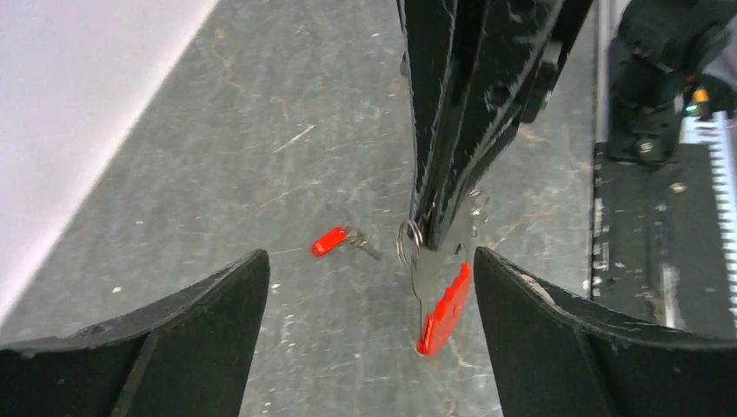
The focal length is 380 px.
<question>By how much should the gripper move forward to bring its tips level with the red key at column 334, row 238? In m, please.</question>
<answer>0.180 m in the pointing direction.</answer>
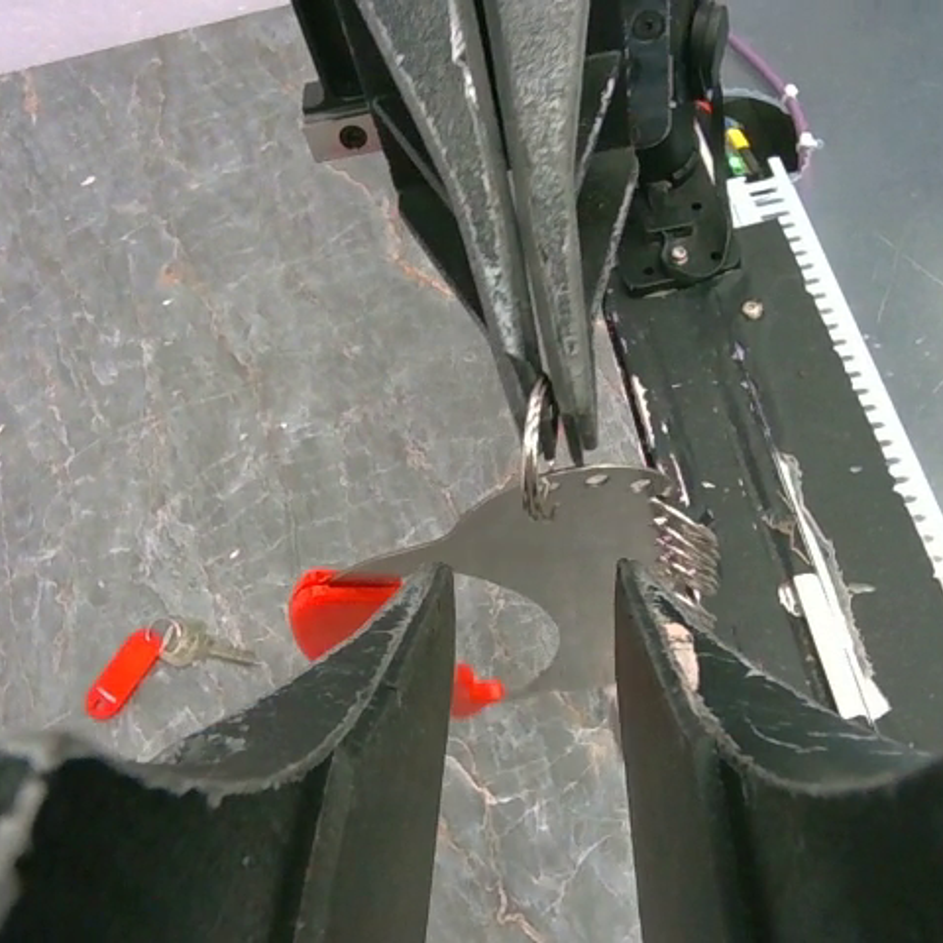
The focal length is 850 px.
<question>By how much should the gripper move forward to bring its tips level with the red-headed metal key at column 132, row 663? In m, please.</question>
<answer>0.119 m in the pointing direction.</answer>
